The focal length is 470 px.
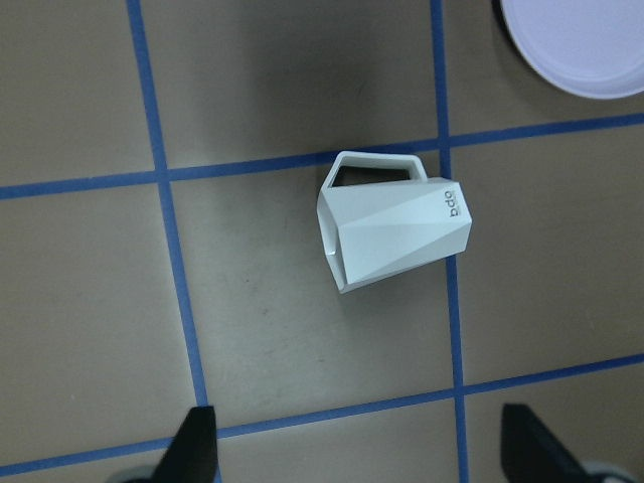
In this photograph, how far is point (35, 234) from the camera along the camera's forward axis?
1.226 feet

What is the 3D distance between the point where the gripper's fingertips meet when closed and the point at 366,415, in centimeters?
30.8

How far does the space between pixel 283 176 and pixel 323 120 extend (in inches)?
2.27

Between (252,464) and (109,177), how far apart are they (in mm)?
290

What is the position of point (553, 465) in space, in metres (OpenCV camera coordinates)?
(0.055, 0.055, 0.112)

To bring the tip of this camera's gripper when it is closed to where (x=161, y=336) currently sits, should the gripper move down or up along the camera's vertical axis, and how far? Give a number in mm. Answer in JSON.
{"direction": "down", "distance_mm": 25}

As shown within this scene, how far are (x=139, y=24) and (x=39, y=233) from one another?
0.184m

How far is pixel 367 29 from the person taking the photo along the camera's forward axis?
37.9cm

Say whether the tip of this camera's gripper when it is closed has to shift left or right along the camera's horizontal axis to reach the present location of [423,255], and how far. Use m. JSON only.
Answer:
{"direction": "right", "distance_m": 0.062}

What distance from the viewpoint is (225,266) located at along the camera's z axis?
400 millimetres

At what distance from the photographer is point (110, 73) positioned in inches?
14.14

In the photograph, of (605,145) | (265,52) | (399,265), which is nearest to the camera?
(399,265)

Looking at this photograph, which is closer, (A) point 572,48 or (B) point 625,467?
(A) point 572,48

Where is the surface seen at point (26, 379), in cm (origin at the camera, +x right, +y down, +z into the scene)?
(-25.5, 11.9, 39.5)

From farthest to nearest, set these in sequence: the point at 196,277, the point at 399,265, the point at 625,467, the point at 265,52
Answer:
the point at 625,467 > the point at 196,277 > the point at 265,52 > the point at 399,265

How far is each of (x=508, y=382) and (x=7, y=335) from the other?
1.501 feet

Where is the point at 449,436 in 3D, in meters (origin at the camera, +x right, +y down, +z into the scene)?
(0.123, 0.196, 0.465)

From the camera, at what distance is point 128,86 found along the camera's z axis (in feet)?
1.189

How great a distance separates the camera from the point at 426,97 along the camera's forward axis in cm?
39.6

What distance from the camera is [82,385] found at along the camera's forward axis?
402 mm

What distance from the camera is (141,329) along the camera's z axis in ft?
1.313

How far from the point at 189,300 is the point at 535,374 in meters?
0.344

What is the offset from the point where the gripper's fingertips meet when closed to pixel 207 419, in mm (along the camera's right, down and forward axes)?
(-46, -7, -25)

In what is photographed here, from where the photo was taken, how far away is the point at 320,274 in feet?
1.357

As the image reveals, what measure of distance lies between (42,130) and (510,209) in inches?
15.72

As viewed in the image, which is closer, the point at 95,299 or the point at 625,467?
the point at 95,299

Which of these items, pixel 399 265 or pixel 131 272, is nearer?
pixel 399 265
